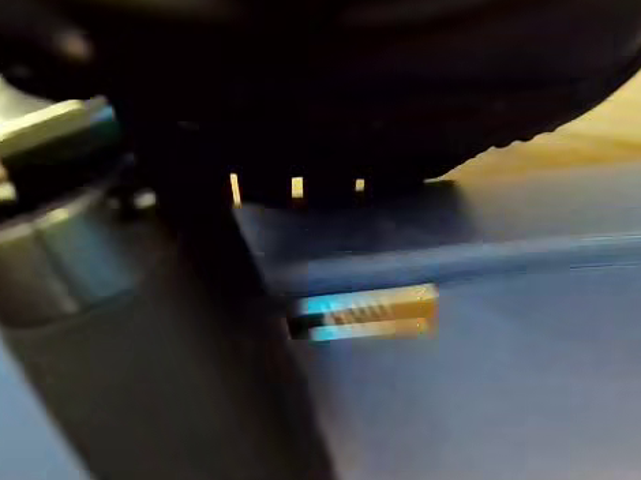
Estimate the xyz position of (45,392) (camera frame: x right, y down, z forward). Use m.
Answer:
(-0.037, 0.021, 0.054)

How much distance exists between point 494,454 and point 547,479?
3.0 centimetres

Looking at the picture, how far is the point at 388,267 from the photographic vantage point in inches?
2.96

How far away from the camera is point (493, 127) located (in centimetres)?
6.8

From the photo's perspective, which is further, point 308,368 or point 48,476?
point 48,476

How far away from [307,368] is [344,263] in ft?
0.09

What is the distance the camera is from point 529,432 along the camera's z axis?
106 millimetres

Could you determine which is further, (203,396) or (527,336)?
(527,336)

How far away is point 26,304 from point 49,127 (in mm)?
22

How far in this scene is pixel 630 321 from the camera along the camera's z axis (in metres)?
0.09

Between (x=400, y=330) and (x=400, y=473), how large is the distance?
5.9 cm

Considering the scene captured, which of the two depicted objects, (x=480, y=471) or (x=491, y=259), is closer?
(x=491, y=259)

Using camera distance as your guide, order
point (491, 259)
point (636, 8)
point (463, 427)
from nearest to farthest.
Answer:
point (636, 8) → point (491, 259) → point (463, 427)

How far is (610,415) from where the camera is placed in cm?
10.4

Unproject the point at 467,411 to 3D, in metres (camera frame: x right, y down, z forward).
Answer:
(0.036, 0.041, 0.097)

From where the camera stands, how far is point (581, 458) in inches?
4.62

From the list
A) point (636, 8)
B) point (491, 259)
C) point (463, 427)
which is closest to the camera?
point (636, 8)

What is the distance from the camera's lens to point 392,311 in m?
0.08

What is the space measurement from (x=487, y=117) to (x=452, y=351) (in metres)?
0.05

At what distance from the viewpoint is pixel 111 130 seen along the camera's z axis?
0.05 metres

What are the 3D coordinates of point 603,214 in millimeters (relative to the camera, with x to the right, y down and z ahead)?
(52, -5, 77)

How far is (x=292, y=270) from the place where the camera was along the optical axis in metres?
0.08

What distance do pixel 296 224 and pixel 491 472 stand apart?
0.319ft
